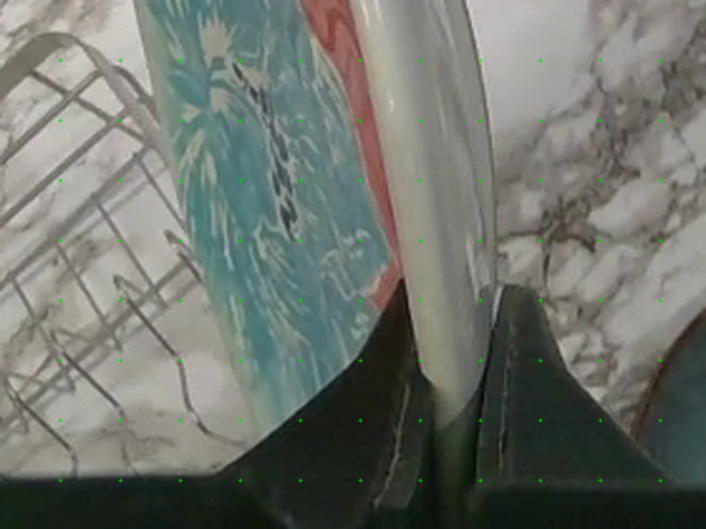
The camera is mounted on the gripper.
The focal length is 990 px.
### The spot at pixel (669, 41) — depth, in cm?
46.3

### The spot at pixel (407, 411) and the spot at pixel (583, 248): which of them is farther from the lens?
spot at pixel (583, 248)

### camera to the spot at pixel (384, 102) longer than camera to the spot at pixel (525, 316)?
No

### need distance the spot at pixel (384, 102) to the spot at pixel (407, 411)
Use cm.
3.0

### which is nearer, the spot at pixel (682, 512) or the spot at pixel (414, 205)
spot at pixel (682, 512)

